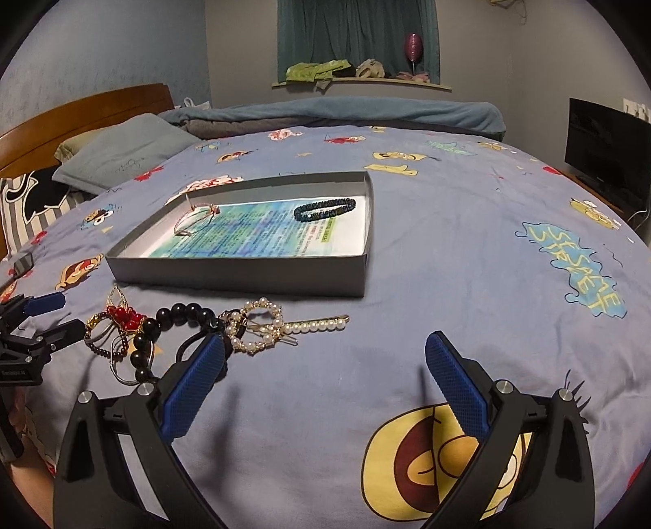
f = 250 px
depth from camera for pixel 405,247
(in mm) roughly 221 millimetres
Let me know the depth of pixel 158,146. (in mm) roughly 834 millimetres
I want to know how far pixel 428,313 is from the camera. (in mm) roughly 154 millimetres
Check: pixel 271,92 nearer than 5000 millimetres to camera? yes
Find the distance between pixel 339,413 and the camera. (in mm) roughly 113 millimetres
What's the range from the camera to pixel 376,371 in mm? roughly 127 millimetres
